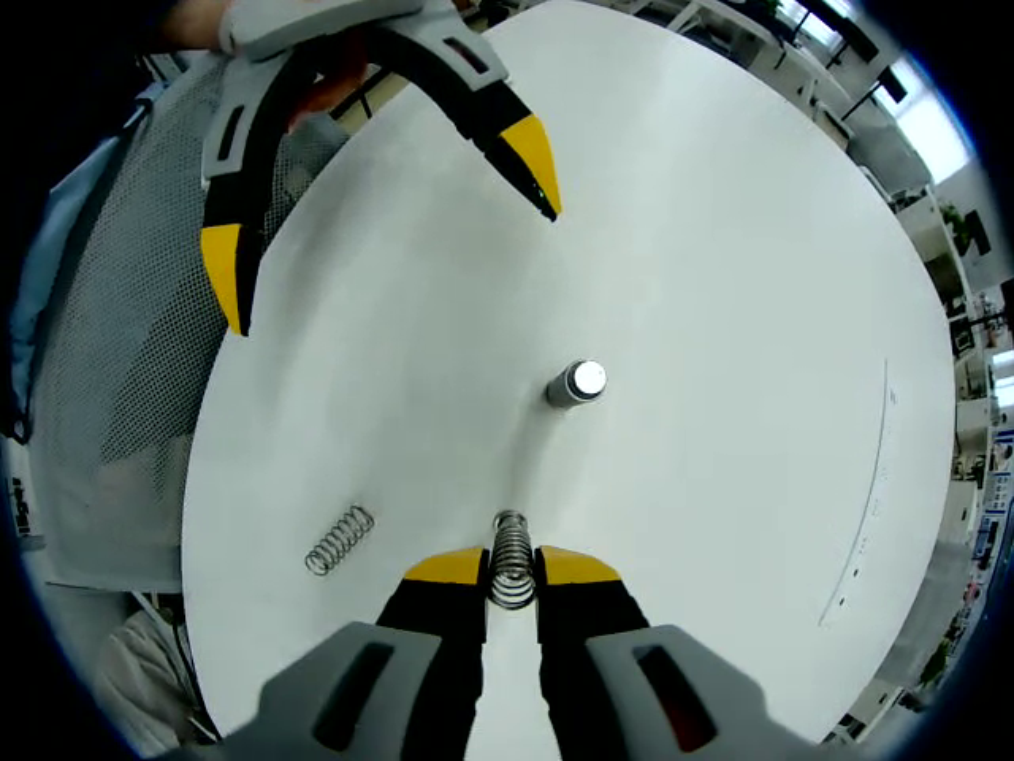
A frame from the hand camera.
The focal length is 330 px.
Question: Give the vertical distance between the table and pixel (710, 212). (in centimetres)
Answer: 0.0

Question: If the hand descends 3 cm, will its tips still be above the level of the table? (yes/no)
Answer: Yes.

